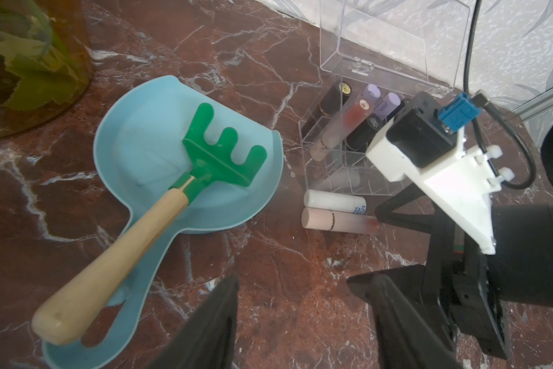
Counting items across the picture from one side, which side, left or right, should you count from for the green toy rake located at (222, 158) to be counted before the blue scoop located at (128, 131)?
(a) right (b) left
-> a
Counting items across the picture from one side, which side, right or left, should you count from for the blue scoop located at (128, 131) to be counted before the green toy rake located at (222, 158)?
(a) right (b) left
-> b
